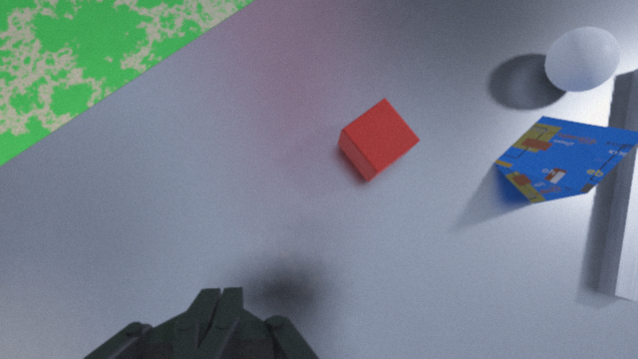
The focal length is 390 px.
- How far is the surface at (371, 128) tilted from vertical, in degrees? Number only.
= 90
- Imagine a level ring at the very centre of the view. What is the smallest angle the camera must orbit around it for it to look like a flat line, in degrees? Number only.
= 80
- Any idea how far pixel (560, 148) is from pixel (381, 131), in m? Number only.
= 0.119
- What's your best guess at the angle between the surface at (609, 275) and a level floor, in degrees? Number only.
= 90
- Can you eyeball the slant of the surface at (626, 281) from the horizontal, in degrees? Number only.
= 0
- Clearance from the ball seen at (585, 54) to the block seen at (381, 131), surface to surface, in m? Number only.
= 0.112
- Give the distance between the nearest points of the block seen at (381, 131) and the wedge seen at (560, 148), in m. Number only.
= 0.062
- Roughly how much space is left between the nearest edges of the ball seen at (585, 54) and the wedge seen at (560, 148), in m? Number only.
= 0.020
